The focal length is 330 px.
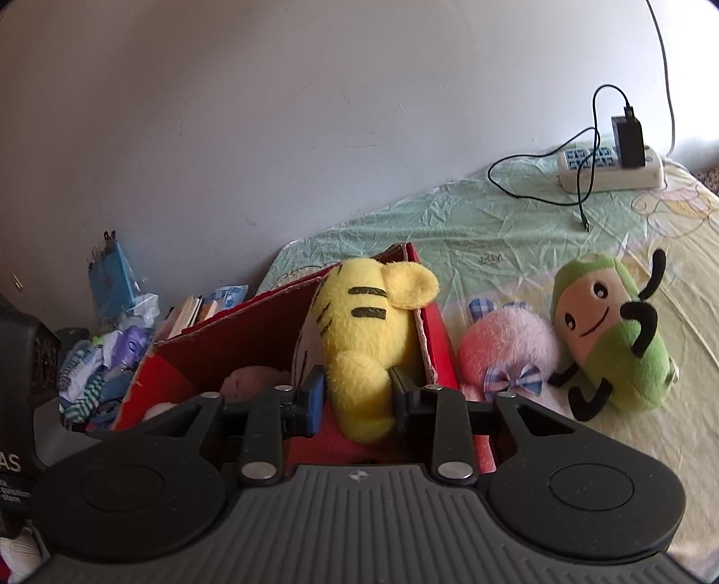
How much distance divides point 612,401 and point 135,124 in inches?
34.47

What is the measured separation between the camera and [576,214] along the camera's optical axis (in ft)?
1.17

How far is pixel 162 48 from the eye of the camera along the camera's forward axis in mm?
436

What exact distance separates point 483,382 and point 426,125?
1.531ft

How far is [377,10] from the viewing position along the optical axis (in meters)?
0.40

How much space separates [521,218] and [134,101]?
76.8cm

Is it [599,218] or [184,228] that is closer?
[599,218]

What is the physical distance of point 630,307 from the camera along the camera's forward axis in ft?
0.51

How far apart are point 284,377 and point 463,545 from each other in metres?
0.23

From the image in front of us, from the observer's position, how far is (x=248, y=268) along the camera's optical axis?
756 mm

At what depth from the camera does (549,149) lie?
0.50 m

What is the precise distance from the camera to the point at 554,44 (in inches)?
14.93

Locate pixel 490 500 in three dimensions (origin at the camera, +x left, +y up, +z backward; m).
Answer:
(-0.023, -0.037, -0.048)

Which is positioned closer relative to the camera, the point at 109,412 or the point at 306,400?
the point at 306,400

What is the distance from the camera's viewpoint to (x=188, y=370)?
32.8 centimetres

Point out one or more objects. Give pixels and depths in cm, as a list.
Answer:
- red box [431, 332]: 14.7 cm

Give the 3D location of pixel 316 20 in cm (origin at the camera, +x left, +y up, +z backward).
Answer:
(7.2, 44.6, -41.5)

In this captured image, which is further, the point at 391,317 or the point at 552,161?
the point at 552,161
